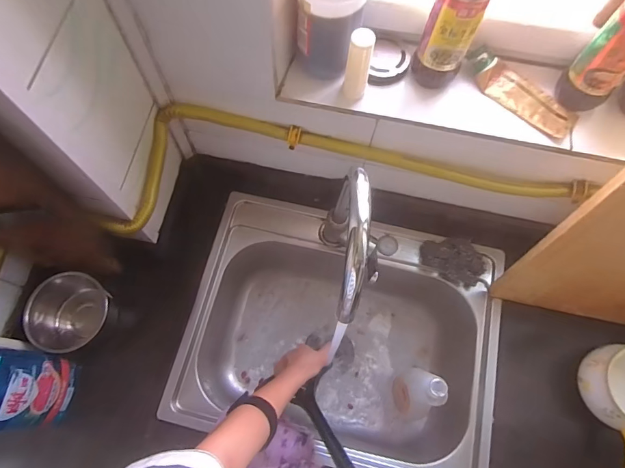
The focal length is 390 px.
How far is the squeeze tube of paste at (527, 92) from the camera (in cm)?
53.1
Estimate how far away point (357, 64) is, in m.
0.492
